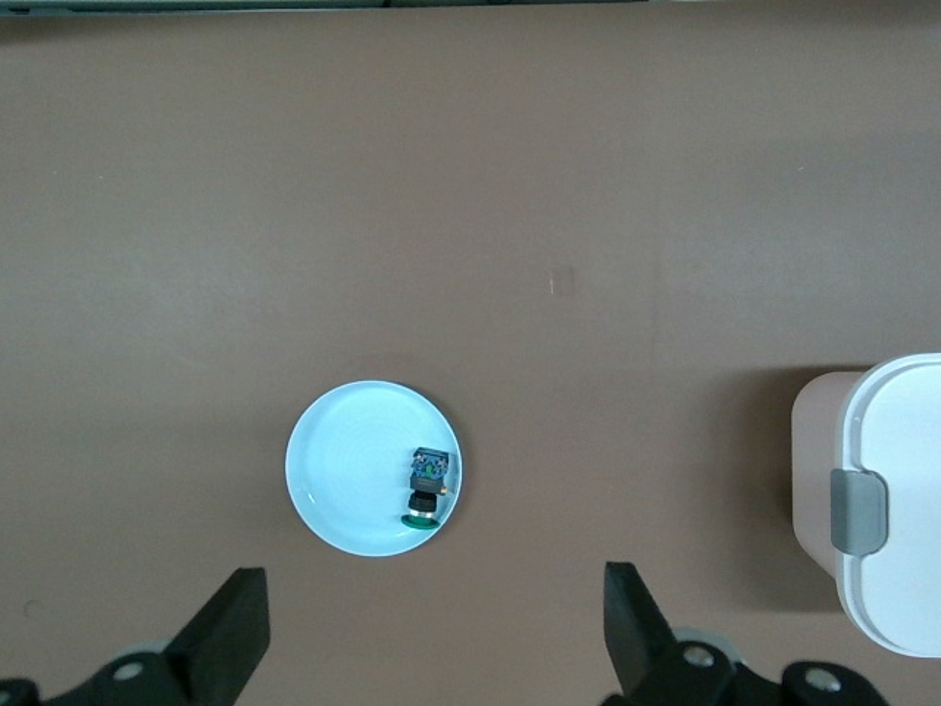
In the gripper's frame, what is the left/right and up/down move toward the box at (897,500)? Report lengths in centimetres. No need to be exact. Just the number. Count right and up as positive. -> +33, -7
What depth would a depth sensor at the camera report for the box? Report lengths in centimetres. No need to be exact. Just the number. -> 42
